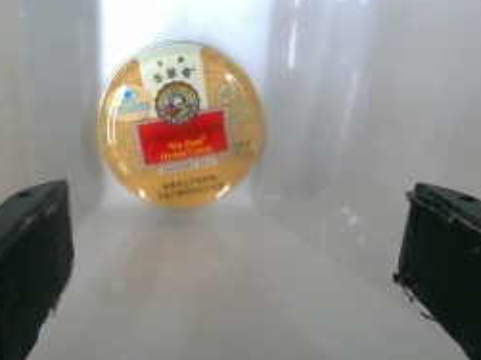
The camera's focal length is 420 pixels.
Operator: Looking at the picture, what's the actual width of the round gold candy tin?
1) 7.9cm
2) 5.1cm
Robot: 1)
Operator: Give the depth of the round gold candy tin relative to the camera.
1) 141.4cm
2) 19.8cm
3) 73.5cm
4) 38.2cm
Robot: 2)
